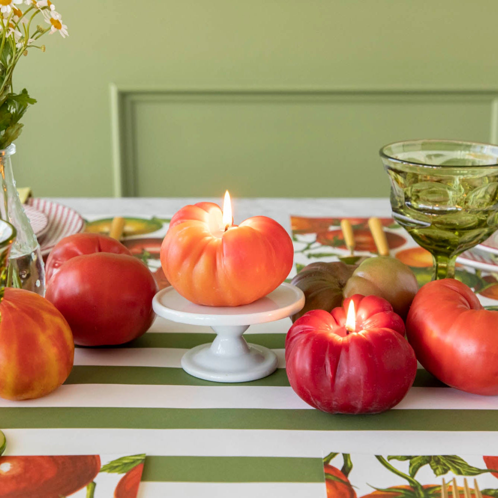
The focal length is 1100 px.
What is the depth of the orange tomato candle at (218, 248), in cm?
81.4
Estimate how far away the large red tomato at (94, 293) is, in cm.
87.6
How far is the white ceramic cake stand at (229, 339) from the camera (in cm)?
85.0
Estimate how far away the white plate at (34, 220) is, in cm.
118.8
